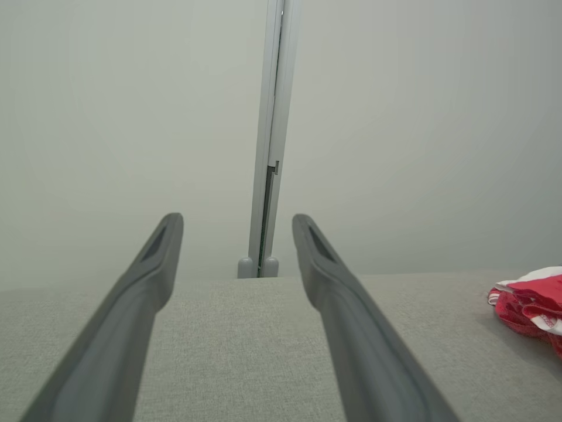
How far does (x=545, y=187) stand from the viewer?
91.9 cm

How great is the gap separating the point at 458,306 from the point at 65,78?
2.678 ft

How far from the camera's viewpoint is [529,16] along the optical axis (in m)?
0.719

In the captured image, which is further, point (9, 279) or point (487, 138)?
point (487, 138)

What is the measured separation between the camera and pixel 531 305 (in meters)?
0.353

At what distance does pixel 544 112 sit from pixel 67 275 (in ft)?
4.387

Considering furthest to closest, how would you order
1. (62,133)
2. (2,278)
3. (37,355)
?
(2,278) → (62,133) → (37,355)

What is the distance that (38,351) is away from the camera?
0.905ft

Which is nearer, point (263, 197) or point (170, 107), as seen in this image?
point (170, 107)

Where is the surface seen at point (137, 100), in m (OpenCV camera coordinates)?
(-0.308, -0.238, 0.578)

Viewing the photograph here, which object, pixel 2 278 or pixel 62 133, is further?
pixel 2 278

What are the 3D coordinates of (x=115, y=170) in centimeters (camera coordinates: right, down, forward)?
(-37.9, -9.2, 61.6)

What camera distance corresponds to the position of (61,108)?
545 mm

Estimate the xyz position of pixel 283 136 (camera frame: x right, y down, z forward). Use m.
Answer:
(0.005, -0.178, 0.687)

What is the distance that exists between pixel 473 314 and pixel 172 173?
61.0 centimetres

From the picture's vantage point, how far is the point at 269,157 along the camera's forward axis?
699 mm

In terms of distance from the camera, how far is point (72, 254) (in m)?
0.658

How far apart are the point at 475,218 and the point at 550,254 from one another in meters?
0.372

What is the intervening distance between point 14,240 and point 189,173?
1.501ft

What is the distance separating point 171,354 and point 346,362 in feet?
0.960

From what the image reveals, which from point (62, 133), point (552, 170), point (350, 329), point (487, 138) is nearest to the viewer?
point (350, 329)

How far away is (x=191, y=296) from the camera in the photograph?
16.01 inches

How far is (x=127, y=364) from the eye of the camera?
5.8 cm
